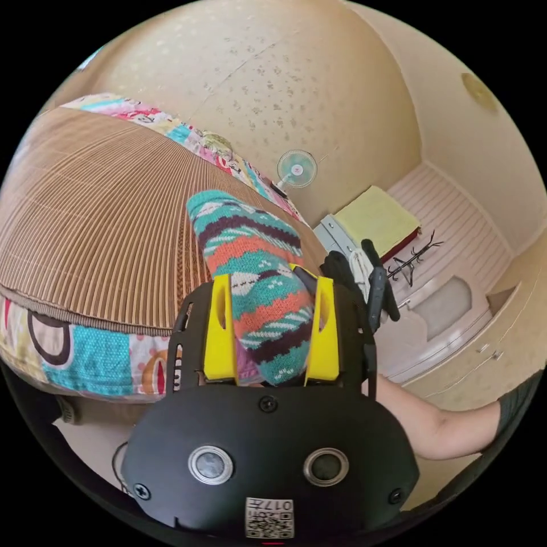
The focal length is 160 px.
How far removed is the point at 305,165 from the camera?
134.0 cm

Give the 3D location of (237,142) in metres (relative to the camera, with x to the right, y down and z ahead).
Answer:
(-0.379, -1.345, 1.236)

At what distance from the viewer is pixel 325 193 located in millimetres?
2103

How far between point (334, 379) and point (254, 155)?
1911mm

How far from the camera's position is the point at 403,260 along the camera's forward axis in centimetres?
204.9

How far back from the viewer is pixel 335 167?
1.759m

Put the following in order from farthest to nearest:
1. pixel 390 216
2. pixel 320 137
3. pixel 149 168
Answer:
pixel 390 216
pixel 320 137
pixel 149 168

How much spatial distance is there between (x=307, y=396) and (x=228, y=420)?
29mm

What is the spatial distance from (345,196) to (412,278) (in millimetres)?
1644

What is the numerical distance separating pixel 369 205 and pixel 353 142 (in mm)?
1053

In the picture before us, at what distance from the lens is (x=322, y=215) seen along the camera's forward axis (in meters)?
2.456

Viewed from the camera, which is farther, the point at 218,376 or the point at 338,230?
the point at 338,230

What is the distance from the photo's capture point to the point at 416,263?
1.884 m

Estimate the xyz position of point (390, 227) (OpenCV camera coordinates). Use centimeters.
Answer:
(168.1, -74.6, 194.3)

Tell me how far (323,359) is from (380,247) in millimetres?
2479

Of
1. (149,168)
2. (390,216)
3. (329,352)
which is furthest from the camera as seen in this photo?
(390,216)

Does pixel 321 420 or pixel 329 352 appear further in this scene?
pixel 329 352

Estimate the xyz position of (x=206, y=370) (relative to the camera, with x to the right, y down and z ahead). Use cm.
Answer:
(-3.1, 4.1, 6.2)

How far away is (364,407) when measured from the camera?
0.141 feet

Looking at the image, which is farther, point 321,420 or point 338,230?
point 338,230

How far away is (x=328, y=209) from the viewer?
2.391 m

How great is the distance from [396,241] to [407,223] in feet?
1.130

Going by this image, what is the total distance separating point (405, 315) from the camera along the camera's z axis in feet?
6.283
